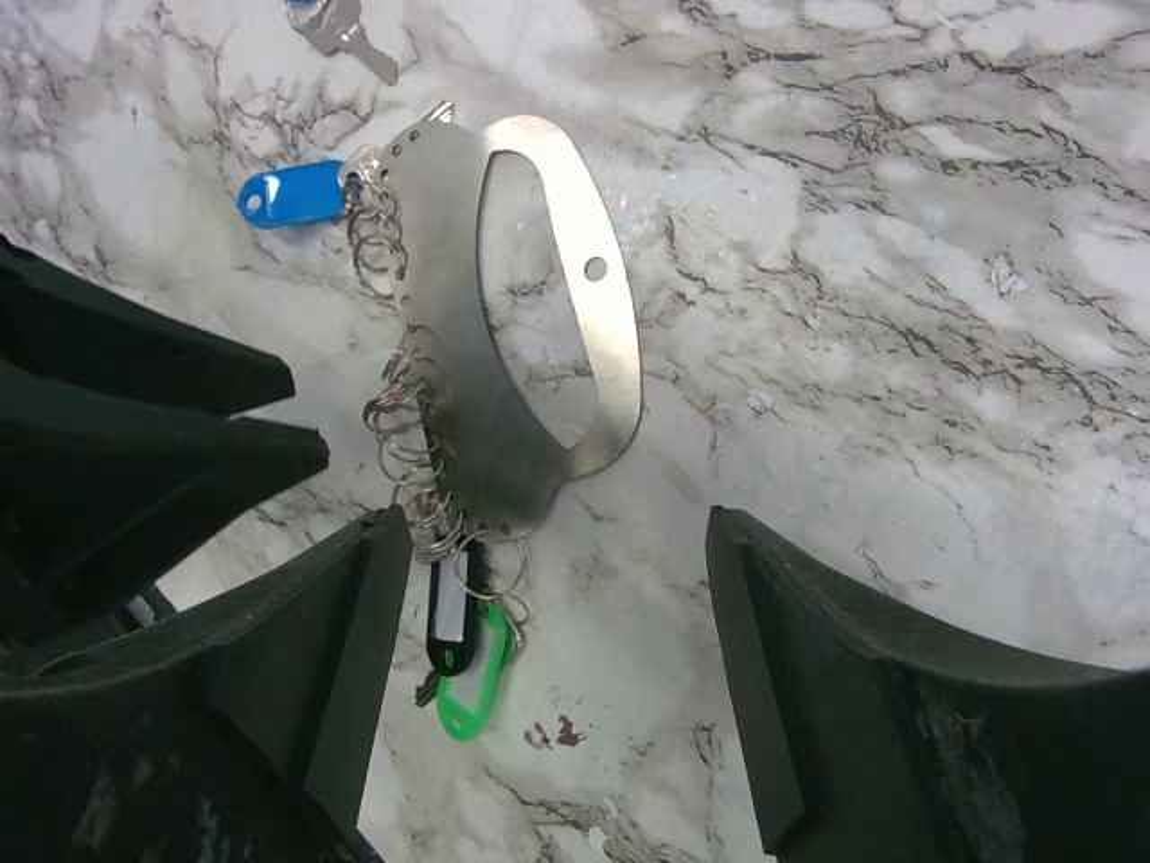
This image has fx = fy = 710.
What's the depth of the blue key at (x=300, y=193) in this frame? Somewhere near 263 mm.
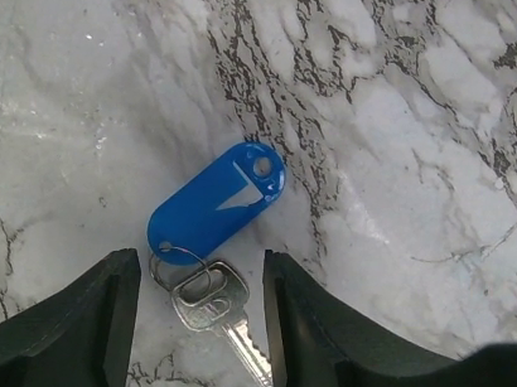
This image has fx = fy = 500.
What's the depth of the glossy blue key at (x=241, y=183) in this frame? Somewhere near 153 mm.
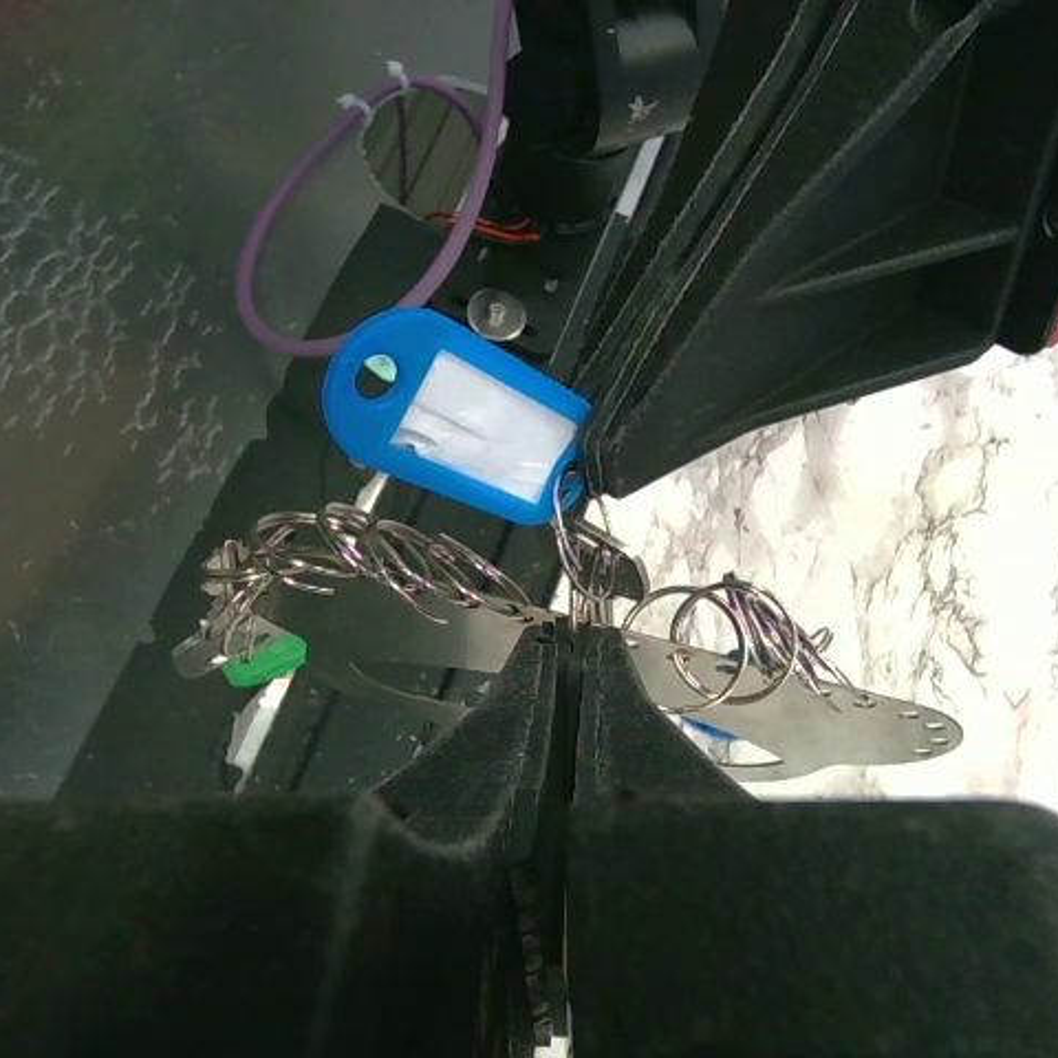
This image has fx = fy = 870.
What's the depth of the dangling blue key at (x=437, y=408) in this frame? Somewhere near 114 mm.
